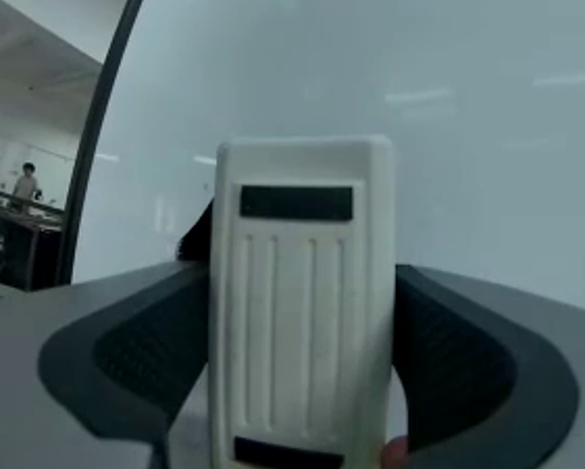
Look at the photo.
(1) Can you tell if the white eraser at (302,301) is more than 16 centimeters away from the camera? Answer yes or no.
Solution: No
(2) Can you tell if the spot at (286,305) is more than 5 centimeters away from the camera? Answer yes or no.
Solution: Yes
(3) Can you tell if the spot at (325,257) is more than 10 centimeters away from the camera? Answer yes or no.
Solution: No
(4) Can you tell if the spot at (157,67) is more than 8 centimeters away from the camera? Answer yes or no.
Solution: Yes
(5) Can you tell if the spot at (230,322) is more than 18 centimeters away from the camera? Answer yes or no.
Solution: No
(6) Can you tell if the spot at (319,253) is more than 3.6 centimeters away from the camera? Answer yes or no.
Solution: Yes
